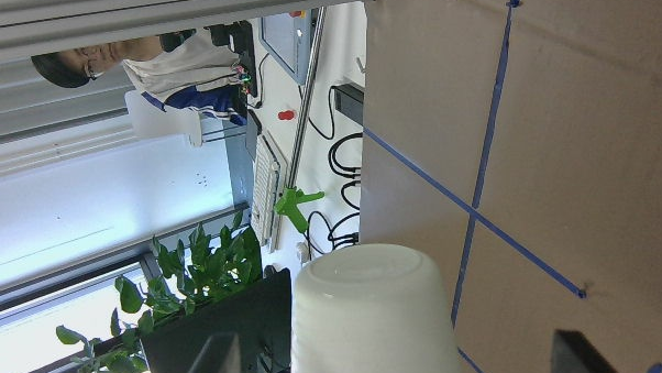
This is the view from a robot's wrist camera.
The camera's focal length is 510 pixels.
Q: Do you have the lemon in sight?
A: no
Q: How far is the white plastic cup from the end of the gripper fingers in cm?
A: 1.2 cm
